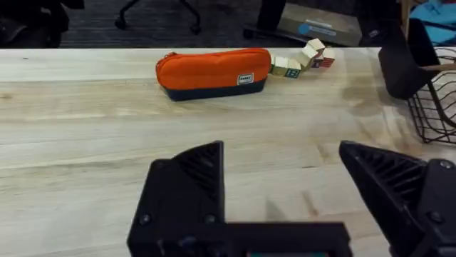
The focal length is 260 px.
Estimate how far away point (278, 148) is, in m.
0.515
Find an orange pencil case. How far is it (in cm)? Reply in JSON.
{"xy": [226, 73], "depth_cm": 50.9}
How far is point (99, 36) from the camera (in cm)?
177.8
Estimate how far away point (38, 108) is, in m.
0.493
